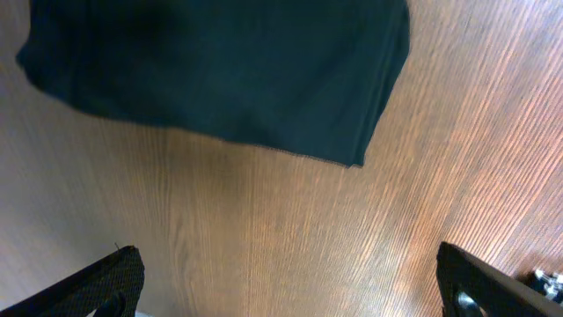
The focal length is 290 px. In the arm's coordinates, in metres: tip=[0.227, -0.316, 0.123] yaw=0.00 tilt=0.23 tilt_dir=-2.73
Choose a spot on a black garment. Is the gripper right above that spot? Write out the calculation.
Black garment: at (266, 73)
Where the gripper would land: (317, 122)
Error right in the picture ≈ -0.036 m
Error up in the picture ≈ 0.031 m
Picture right, in the arm's axes = (cos(yaw), sin(yaw)) = (cos(0.00), sin(0.00)) = (1.000, 0.000)
Picture up, in the arm's axes = (-sin(yaw), cos(yaw)) = (0.000, 1.000)
Move = error right · picture right + error up · picture up = -0.036 · (1.000, 0.000) + 0.031 · (0.000, 1.000) = (-0.036, 0.031) m
New position = tip + move = (0.227, -0.316) + (-0.036, 0.031) = (0.191, -0.285) m
Length of the move = √((-0.036)² + 0.031²) = 0.048 m
Lined up (within 0.02 m)? 0.048 ≥ 0.02, so no
